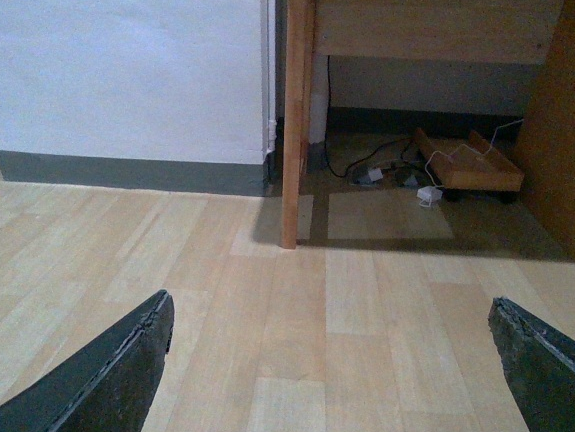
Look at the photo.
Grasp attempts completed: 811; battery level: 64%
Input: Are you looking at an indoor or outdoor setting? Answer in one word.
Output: Indoor
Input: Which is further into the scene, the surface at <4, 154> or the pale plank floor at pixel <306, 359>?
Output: the surface at <4, 154>
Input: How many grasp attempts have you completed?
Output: I have completed 811 grasp attempts.
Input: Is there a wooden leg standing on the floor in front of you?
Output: Yes, there is.
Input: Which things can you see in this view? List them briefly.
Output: Desk leg and panels, cables, plugs or adapters, a brown wooden tray-like object, a white wall, a grey baseboard, the floor, and two dark gripper fingers.
